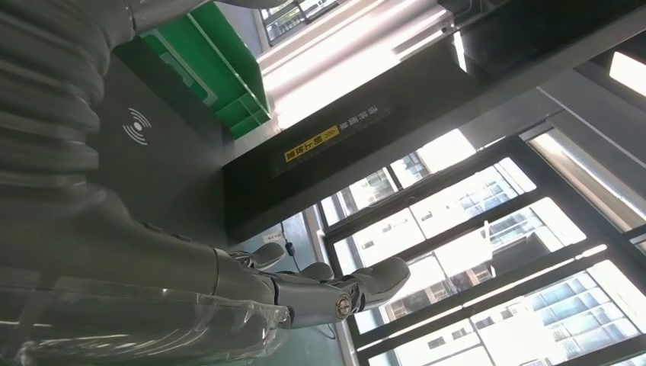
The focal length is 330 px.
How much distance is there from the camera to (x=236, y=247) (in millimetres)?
487

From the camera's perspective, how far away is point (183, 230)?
0.389 meters

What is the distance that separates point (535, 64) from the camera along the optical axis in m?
0.404

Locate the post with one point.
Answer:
(366,122)
